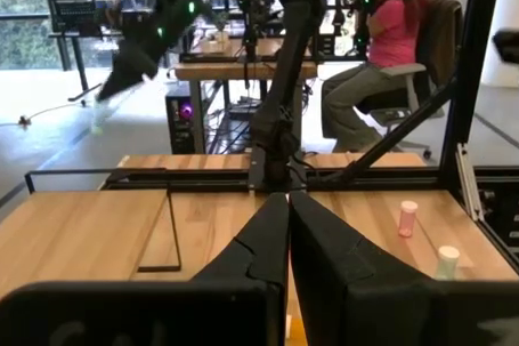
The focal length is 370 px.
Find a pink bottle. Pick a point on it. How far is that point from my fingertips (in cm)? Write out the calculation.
Where the fingertips would meet: pixel (286, 208), depth ≈ 11.0 cm
Pink bottle: pixel (410, 207), depth ≈ 65.1 cm
Ahead = object depth - fingertip depth = 65.1 - 11.0 = 54.1 cm
Right of the fingertips ≈ 26.8 cm
Down from the fingertips ≈ 9.3 cm
Total distance = √(ahead² + right² + down²) = √(54.1² + 26.8² + 9.3²) = 61.1 cm
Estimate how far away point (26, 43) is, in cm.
448.8
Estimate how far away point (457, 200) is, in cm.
75.0
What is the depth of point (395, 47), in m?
2.189
